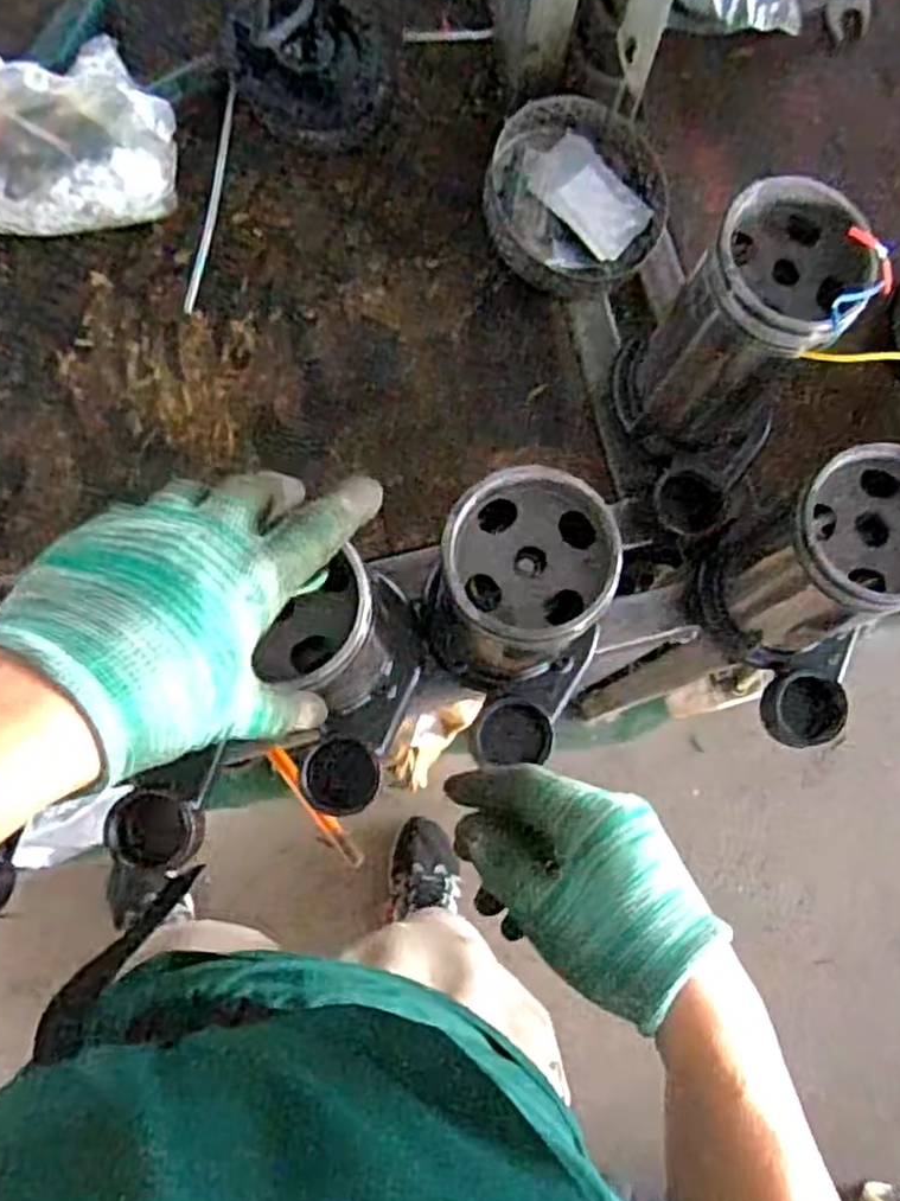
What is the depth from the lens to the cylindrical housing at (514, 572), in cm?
52.0
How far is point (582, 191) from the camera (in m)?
0.614
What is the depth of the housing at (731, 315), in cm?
55.1
